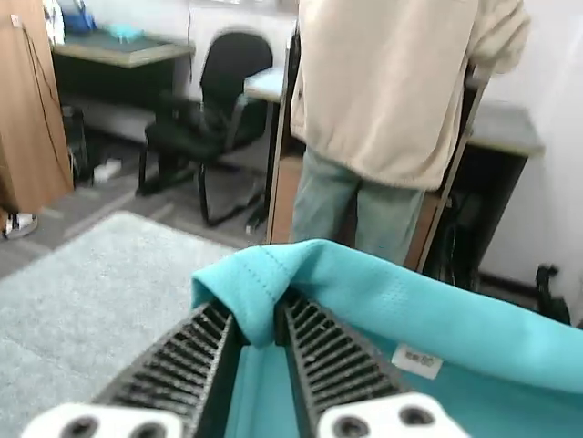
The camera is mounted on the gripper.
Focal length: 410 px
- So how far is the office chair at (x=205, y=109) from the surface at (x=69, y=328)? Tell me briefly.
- Somewhere around 1.75 meters.
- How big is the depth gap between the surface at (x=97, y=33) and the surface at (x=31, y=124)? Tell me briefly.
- About 0.33 meters further away.
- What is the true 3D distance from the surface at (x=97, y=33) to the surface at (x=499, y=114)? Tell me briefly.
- My estimate is 2.07 meters.
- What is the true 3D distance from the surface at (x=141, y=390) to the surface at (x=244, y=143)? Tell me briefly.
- ~1.97 meters
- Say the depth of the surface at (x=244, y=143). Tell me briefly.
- I'd estimate 2.01 meters.
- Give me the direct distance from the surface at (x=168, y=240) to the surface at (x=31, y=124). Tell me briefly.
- Roughly 1.68 meters in a straight line.
